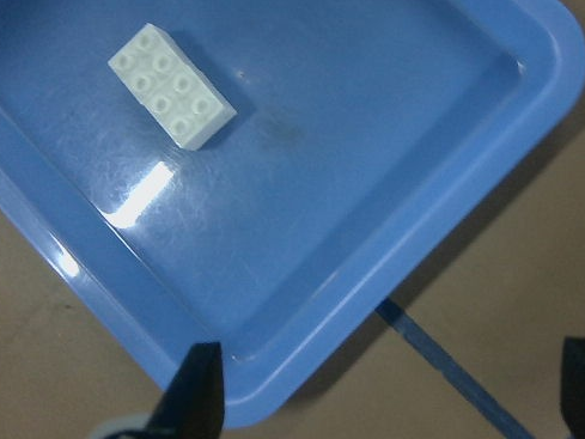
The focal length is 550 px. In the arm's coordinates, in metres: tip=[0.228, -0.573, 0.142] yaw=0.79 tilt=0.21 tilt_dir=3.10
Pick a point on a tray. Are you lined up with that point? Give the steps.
Tray: at (391, 65)
Going straight down, the gripper lands at: (409, 277)
Gap right in the picture ≈ -0.007 m
Gap up in the picture ≈ 0.113 m
Picture right, in the arm's axes = (cos(yaw), sin(yaw)) = (cos(0.79), sin(0.79)) = (0.704, 0.710)
Picture up, in the arm's axes = (-sin(yaw), cos(yaw)) = (-0.710, 0.704)
Move = gap right × picture right + gap up × picture up = -0.007 × (0.704, 0.710) + 0.113 × (-0.710, 0.704) = (-0.085, 0.075) m
Goal = tip + move = (0.228, -0.573) + (-0.085, 0.075) = (0.143, -0.498) m
Distance to move = √((-0.085)² + 0.075²) = 0.113 m
Lined up (within 0.02 m)? 0.113 ≥ 0.02, so no
